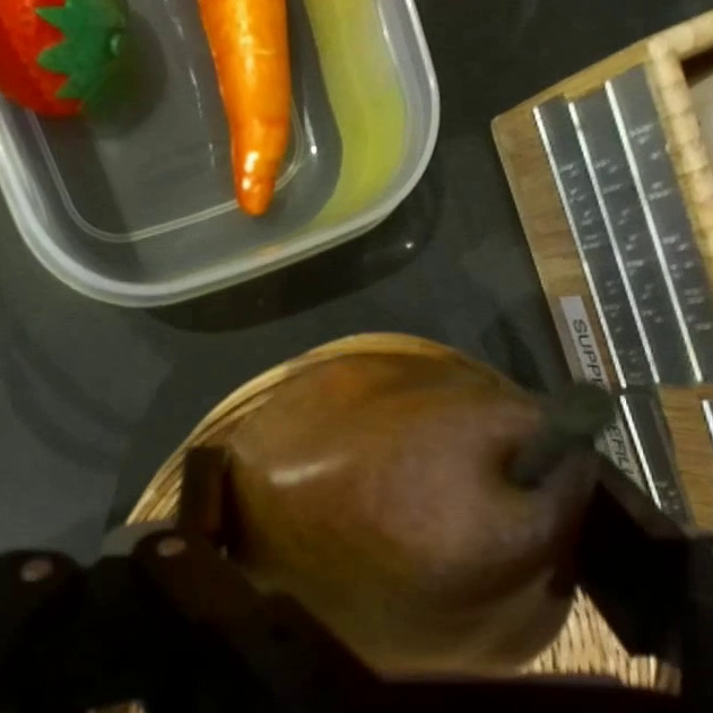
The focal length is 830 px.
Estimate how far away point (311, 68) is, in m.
0.27
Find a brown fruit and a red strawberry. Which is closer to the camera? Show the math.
Brown fruit: at (394, 532), depth ≈ 12.6 cm
Red strawberry: at (43, 41), depth ≈ 21.4 cm
Compare the depths: 12.6 < 21.4
Closer to the camera: brown fruit
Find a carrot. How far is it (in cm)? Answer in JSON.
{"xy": [259, 69], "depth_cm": 24.3}
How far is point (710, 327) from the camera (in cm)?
22.2
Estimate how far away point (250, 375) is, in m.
0.28
